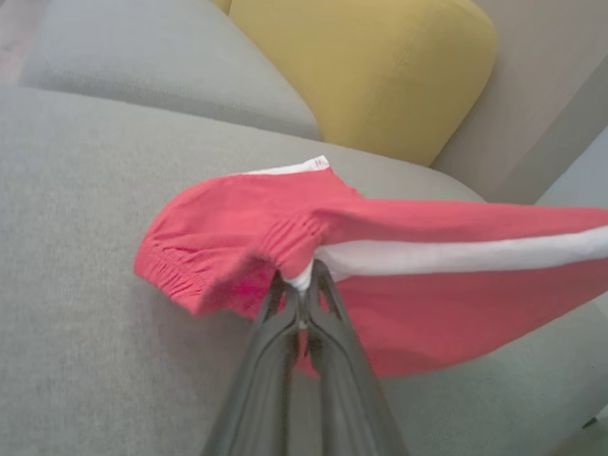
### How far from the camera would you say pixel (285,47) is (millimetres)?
Approximately 1011 mm.

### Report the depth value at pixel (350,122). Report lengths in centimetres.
77.7 cm, roughly.

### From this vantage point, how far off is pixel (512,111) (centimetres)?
That's 78.3 cm.

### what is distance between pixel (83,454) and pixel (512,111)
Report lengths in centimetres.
That's roughly 94.8 cm.

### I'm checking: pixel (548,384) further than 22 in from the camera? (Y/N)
N

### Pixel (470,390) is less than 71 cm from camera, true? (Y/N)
Y

